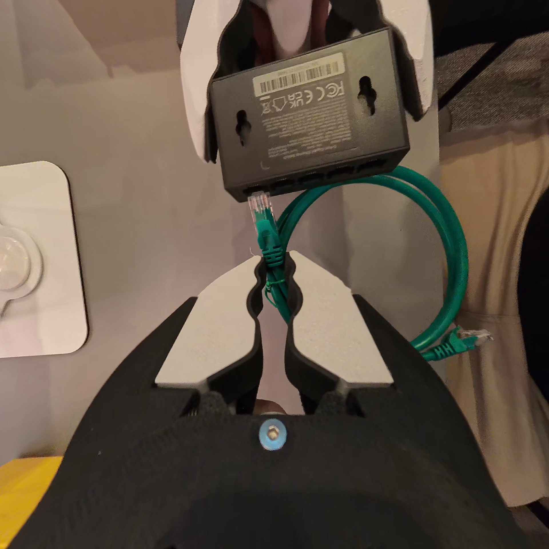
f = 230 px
How far away does the spot at pixel (165, 64) sit from the point where this was shot, in centimeters?
25.3 cm

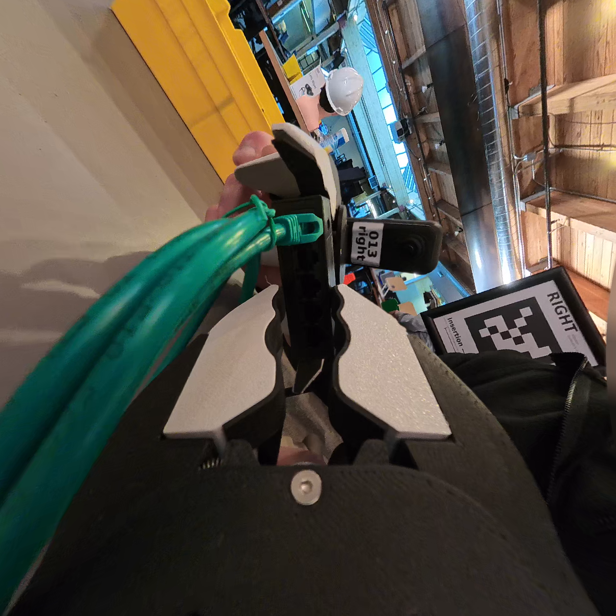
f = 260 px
How far away does the spot at pixel (513, 424) sit from the point where this was shot, in centimeters?
27.4 cm

